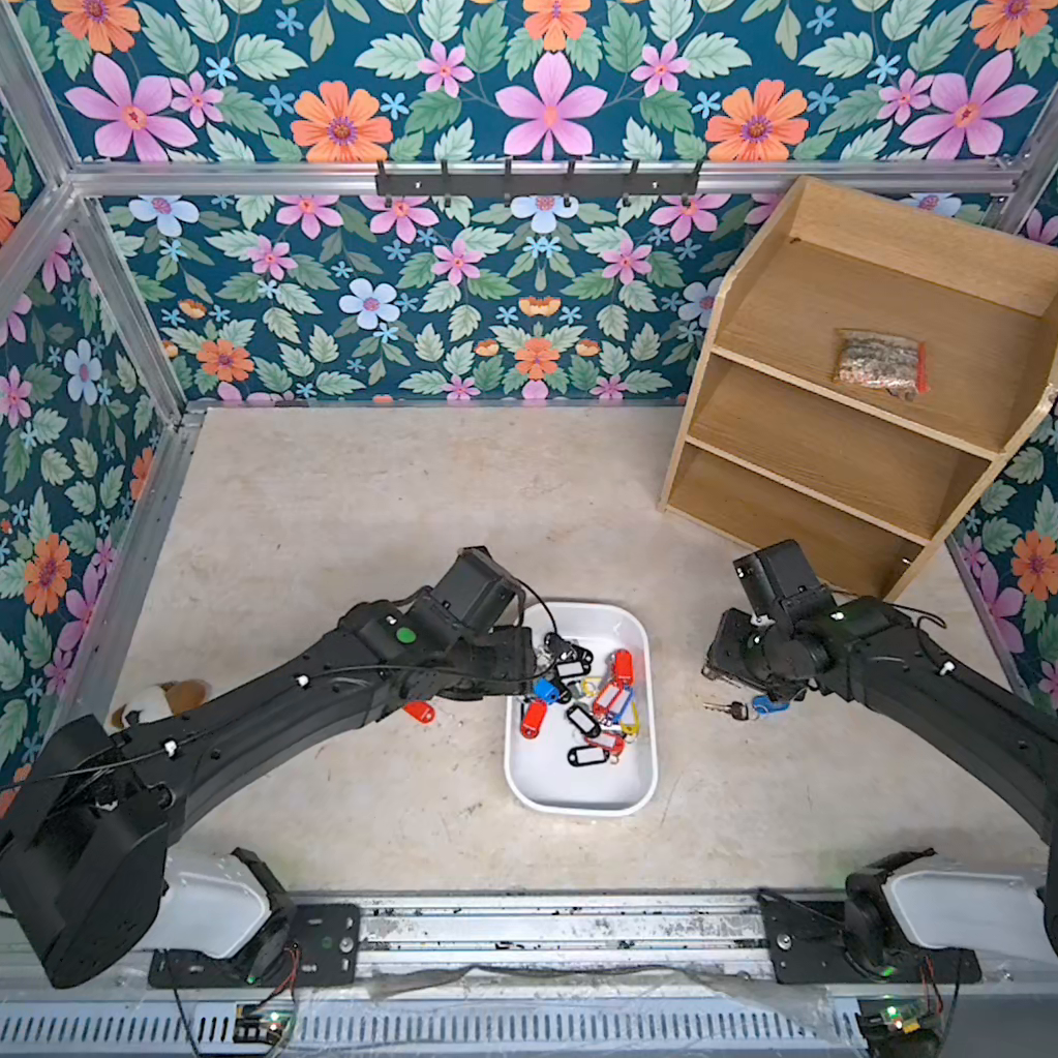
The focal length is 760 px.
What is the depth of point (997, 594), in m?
1.036
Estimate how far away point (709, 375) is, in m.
0.879
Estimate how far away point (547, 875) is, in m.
0.798
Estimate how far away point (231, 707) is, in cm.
49.4
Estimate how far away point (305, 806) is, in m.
0.847
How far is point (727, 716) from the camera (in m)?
0.907
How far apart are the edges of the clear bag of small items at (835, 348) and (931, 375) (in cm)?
9.7
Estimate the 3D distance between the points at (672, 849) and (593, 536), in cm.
40.8
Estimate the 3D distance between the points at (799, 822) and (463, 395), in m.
0.770
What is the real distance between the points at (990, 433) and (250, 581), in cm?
89.0
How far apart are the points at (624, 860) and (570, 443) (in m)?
0.598
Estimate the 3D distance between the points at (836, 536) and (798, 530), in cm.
4.9
